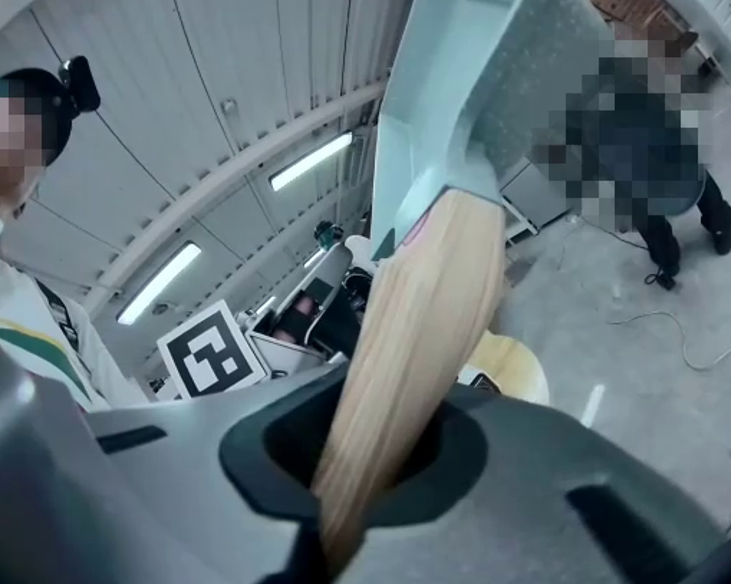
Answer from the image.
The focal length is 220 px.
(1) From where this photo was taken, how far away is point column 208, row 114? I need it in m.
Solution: 1.16 metres
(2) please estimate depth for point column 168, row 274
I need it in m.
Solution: 1.73 metres
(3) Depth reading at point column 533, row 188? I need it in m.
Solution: 1.86 metres
